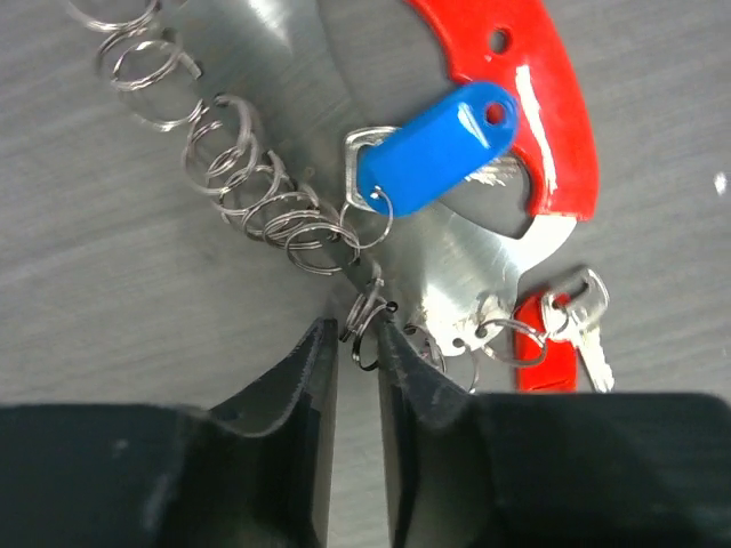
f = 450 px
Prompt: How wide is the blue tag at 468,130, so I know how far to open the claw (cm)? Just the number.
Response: 2.2

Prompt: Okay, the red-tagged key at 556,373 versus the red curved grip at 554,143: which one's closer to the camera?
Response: red curved grip

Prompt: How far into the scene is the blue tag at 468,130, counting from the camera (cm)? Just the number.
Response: 12.7

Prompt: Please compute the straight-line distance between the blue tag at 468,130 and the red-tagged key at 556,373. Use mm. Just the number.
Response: 91

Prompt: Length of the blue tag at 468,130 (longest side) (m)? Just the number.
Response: 0.051

